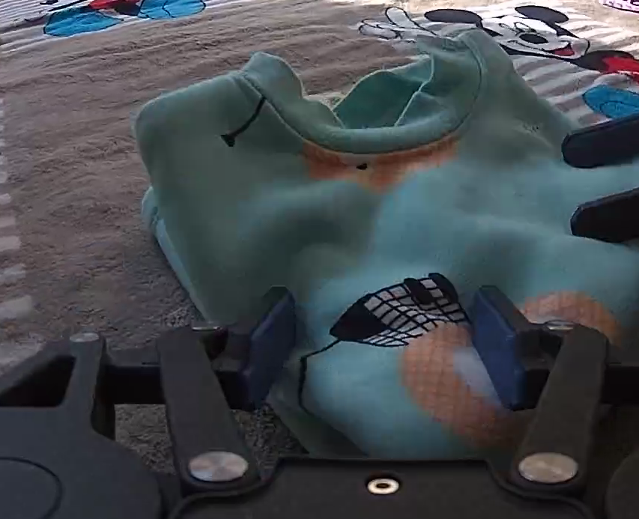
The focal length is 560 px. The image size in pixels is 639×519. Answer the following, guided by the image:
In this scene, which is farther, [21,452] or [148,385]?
[148,385]

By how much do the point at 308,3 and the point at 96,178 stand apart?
14.56 inches

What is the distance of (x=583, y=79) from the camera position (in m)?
0.387

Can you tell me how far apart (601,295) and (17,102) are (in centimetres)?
37.8

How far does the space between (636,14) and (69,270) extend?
2.308 feet

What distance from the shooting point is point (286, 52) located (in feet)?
1.359

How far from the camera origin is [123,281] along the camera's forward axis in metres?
0.208

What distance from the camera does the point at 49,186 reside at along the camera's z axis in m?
0.263

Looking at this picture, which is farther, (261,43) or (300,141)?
(261,43)

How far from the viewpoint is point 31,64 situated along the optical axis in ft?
1.341

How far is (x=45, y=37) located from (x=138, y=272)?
39.5cm

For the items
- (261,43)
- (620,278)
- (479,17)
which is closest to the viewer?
(620,278)

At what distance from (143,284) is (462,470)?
0.166 meters

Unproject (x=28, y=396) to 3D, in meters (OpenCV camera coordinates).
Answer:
(-0.048, 0.024, 0.081)

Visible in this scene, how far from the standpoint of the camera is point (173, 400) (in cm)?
8.0

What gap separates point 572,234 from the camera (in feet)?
0.551

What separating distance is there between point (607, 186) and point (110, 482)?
0.639 ft

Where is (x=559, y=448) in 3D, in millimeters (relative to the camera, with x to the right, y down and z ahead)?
(30, 25, 65)

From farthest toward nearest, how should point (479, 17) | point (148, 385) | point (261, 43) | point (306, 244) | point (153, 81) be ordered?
point (479, 17), point (261, 43), point (153, 81), point (306, 244), point (148, 385)

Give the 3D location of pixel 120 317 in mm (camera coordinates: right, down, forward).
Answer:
(-72, 23, 194)

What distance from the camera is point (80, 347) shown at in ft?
0.299

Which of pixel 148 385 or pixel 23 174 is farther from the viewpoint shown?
pixel 23 174

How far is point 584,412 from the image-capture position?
0.071m
